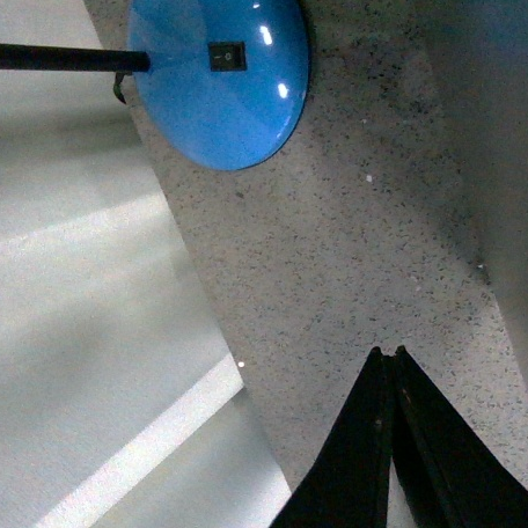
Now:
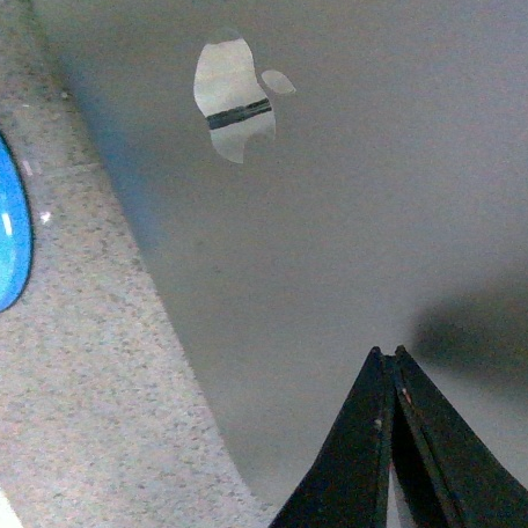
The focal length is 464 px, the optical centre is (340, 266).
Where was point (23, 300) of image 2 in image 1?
[283, 151]
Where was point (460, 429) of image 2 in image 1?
on the gripper
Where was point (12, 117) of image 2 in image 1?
out of view
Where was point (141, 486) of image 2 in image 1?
[373, 317]
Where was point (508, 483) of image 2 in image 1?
on the gripper
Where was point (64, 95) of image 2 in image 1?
out of view
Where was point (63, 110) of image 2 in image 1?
out of view
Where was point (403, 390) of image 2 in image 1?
on the gripper
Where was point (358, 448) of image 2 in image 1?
on the gripper
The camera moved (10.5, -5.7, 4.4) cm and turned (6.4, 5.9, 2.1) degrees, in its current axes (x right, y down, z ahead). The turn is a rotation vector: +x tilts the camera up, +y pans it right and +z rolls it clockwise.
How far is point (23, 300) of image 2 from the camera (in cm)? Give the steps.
Same point in image 1: (283, 151)
Lens distortion: small
Without the rotation = (283, 151) rotated by (-6.4, -5.9, -2.1) degrees = (232, 206)
Disparity in x = 232 - 23 = 209 px
Pixels from centre = 232 - 340 = -108 px
Depth = (focal length * move right - pixels from centre * move ahead) / disparity = (464 * 10.5 - (-108) * 4.4) / 209 = (4872 - (-475.2)) / 209 = 5347.2 / 209 = 25.6 cm
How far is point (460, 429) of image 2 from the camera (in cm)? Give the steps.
Same point in image 1: it moves with the camera, so can't triangulate
Depth ≈ 7.4 cm
